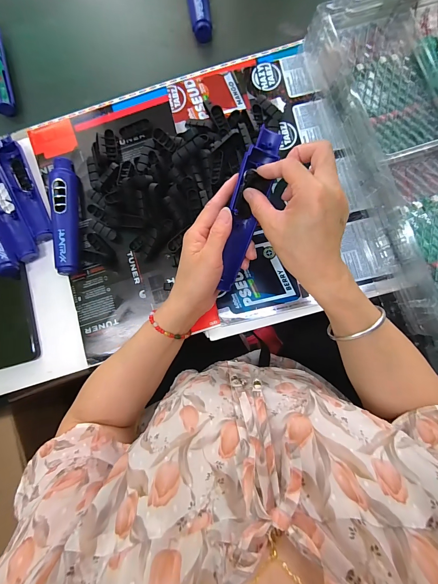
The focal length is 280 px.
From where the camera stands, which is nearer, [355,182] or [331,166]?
[331,166]

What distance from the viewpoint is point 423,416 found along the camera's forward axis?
27.2 cm

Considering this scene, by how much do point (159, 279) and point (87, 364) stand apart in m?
0.16

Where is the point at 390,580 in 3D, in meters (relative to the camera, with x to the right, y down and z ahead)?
(0.092, 0.154, 0.151)

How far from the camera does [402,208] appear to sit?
35.3 centimetres

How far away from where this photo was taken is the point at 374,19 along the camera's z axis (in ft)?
1.25

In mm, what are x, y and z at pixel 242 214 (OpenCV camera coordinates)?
(27, -87, 317)

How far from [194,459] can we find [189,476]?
1.4cm

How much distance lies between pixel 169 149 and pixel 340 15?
284 mm

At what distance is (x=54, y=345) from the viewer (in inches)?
15.92

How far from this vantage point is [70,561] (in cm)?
18.4

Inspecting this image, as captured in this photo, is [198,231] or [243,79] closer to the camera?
[198,231]

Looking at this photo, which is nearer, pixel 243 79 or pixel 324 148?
pixel 324 148

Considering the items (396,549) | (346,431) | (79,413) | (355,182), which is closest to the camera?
(396,549)

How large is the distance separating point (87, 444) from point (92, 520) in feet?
0.33

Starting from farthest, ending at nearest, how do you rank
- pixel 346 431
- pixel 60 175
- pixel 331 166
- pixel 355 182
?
pixel 60 175 → pixel 355 182 → pixel 331 166 → pixel 346 431

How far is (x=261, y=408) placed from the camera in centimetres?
26.0

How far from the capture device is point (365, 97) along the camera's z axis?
37.2cm

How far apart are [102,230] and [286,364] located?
13.96 inches

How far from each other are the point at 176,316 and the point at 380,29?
469 mm

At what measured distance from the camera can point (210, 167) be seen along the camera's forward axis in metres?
0.38

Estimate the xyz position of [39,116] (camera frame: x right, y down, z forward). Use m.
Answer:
(-0.302, -0.295, 0.474)

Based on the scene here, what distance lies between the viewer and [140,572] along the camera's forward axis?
17.1 cm
